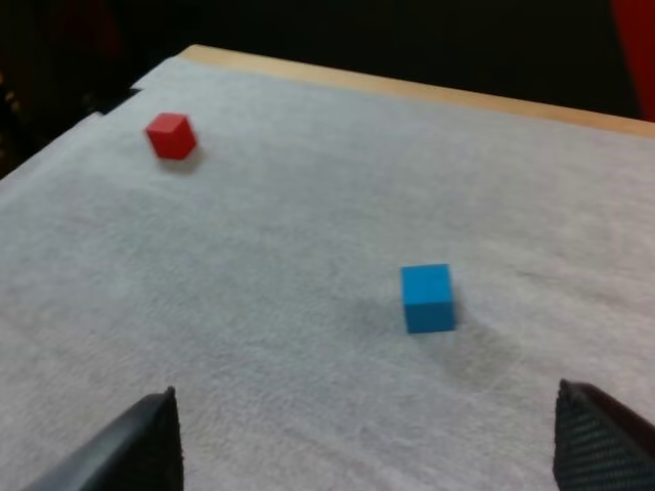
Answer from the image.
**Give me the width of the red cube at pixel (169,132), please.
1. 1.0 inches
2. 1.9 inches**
2

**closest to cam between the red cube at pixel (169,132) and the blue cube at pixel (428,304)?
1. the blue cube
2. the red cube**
1

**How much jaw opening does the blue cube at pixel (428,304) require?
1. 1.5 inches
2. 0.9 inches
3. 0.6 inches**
1

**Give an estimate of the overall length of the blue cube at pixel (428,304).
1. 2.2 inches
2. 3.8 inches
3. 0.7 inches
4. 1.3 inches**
1

